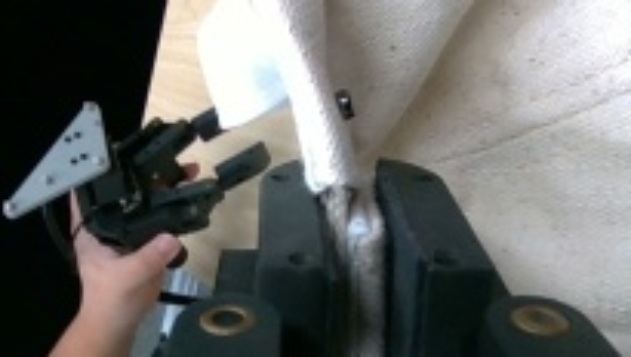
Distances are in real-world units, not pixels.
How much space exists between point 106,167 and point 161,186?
6.3 cm

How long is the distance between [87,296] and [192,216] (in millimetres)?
113

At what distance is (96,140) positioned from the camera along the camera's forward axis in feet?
1.403

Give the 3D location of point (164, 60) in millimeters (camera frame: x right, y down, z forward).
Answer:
(-152, -119, 668)

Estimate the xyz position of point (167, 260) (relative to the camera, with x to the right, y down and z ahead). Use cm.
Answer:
(-10.4, 5.7, 46.6)

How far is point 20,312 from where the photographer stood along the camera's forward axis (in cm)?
131.8

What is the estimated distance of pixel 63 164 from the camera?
1.380 feet

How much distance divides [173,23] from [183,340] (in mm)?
632

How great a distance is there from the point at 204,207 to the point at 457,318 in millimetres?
393

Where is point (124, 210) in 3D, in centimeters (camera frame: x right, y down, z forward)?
(-13.2, 2.2, 45.8)

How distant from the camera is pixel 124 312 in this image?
1.625 ft

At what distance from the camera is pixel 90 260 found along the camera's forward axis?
1.578 feet

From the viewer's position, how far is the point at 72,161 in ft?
1.385

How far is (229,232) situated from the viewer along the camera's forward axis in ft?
1.893

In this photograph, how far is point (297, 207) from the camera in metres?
0.092

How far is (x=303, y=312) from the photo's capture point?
0.079 m
